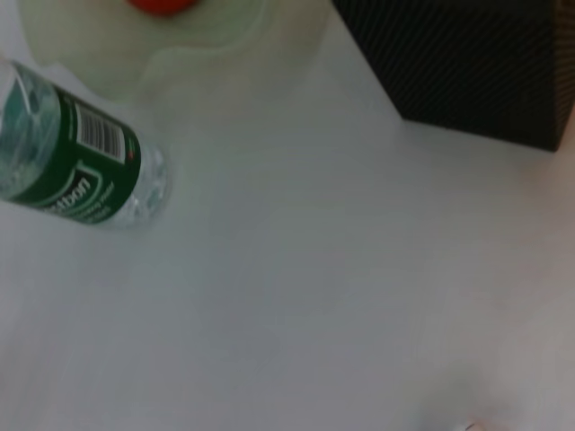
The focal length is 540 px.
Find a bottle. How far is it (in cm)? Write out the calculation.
Pixel: (75, 163)
Edges: (56, 215), (88, 105)
Apparent span = √((88 - 56)² + (215 - 105)²) = 115 px
Physical span ≈ 5.6 cm
Depth = focal length × physical span / apparent span = 540 × 5.6 / 115 = 26.3 cm
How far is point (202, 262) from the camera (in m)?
0.295
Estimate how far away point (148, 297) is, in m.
0.305
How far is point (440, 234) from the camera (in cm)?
24.5
